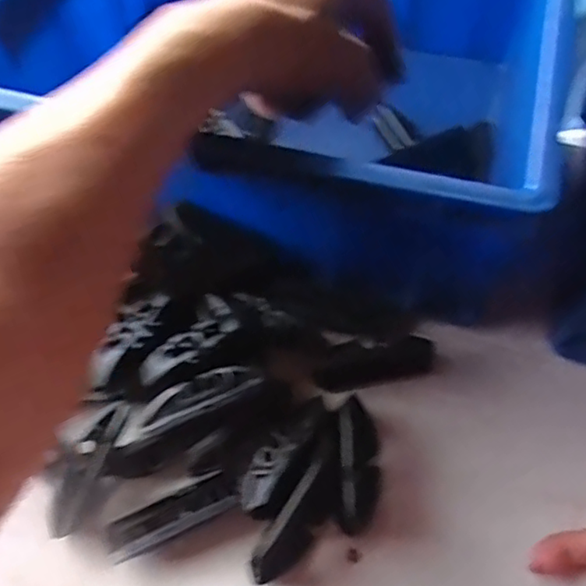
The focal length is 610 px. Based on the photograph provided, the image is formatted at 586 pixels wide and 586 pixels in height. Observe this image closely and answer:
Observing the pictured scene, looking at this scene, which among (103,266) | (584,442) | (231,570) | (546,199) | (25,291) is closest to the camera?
(25,291)

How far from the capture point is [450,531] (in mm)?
317

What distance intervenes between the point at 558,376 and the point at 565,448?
42 millimetres

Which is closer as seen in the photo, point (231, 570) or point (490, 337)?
point (231, 570)

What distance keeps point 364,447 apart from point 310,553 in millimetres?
60

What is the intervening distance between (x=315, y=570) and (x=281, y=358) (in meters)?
0.115

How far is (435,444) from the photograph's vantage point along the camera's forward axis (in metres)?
0.342

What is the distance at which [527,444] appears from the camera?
13.52 inches

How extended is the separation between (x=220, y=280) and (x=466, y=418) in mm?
164

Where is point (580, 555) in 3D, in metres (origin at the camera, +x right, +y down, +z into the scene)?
(0.139, 0.127, 0.297)

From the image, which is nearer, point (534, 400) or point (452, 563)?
point (452, 563)

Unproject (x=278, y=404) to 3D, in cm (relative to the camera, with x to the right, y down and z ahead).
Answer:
(-0.8, 6.5, 35.6)

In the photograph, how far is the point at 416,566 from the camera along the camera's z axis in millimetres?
310

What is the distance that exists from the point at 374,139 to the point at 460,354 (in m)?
0.174

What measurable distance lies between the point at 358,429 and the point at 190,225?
151mm

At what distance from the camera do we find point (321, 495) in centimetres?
32.2

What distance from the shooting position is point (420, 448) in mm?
338

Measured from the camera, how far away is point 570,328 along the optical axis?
0.359 metres

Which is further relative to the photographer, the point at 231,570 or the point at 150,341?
the point at 150,341

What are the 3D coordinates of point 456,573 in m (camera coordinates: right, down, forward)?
(0.082, 0.140, 0.307)

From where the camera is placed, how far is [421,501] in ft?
1.062

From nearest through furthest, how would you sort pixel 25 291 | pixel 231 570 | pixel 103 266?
1. pixel 25 291
2. pixel 103 266
3. pixel 231 570

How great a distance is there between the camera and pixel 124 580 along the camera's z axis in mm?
308
